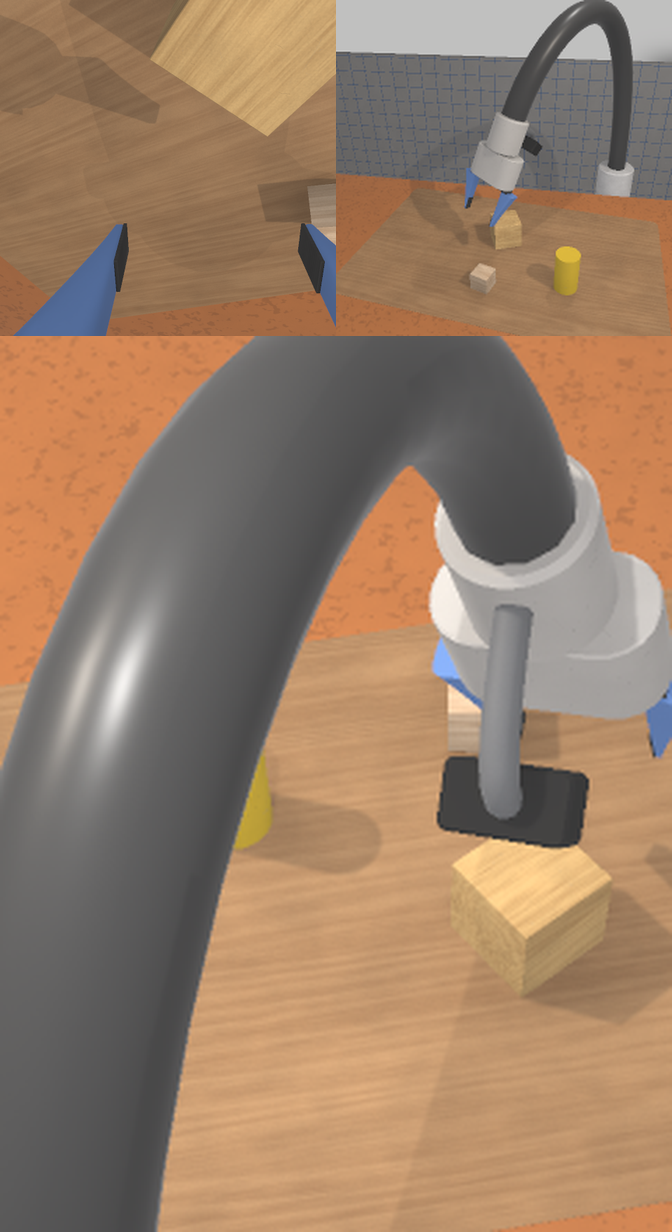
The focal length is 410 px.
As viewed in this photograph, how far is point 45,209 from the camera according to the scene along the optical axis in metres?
0.287

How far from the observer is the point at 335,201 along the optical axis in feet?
0.712

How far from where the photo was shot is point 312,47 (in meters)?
0.126

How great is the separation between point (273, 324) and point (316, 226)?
0.537ft

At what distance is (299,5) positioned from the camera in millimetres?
119

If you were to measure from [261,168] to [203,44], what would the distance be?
0.113 metres

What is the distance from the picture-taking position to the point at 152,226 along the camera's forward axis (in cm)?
28.0

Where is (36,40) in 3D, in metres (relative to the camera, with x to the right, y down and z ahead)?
(-0.064, -0.063, 0.200)

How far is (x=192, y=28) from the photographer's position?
129 mm

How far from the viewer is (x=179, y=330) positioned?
0.373 metres

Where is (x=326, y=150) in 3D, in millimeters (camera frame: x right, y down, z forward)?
(83, -9, 214)

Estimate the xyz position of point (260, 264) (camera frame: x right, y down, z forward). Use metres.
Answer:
(0.065, 0.068, 0.287)

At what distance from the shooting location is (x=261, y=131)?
150mm

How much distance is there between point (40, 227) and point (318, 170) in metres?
0.199

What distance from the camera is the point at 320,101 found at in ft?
0.641
